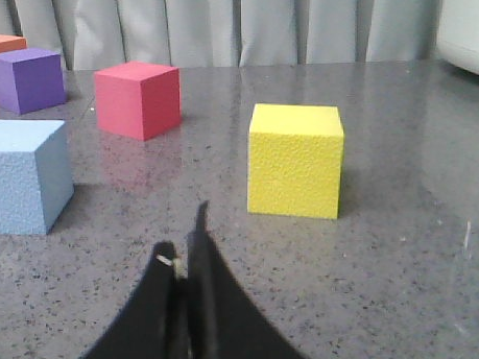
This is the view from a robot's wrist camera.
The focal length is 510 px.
Input: Suppose the top block at <136, 92> is moved to where the yellow cube at <296, 140> now sits. Which way does it go in the image, left or right?
Output: right
Input: If this image were mirrored left-to-right, would the top block at <136, 92> then be to the left or right of the yellow cube at <296, 140>?
Output: right
